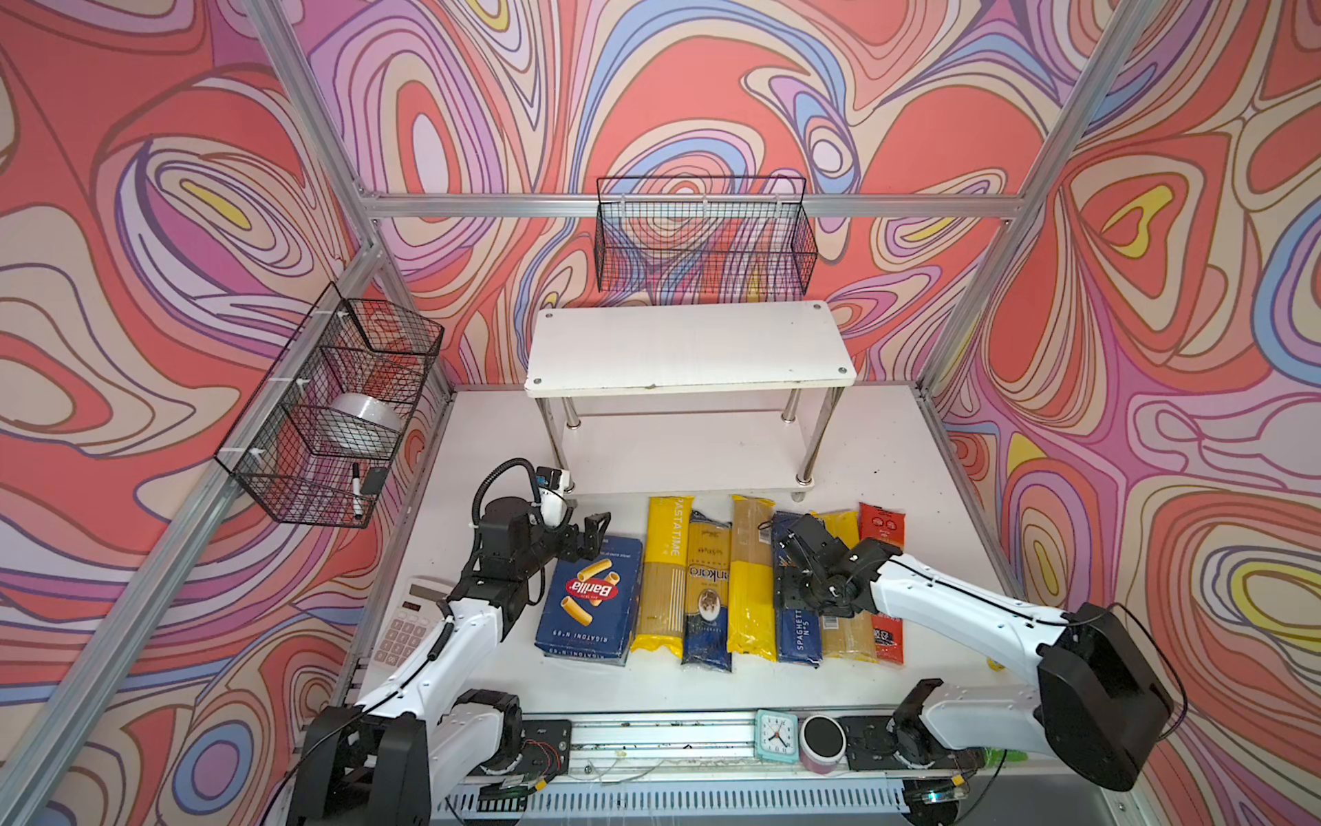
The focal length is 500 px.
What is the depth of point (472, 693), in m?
0.676
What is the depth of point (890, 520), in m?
0.976
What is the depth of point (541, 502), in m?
0.742
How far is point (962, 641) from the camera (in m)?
0.517
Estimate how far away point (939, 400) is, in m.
1.254
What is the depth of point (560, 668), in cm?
82.0
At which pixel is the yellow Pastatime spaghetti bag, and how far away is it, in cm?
(664, 583), 89.2 cm
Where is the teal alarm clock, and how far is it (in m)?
(776, 732), 0.747 m
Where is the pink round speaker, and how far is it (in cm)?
(822, 739), 71.0 cm
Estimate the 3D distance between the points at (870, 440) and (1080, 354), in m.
0.408
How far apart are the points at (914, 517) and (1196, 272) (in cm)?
54.9
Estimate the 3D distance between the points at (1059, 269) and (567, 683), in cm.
108.3
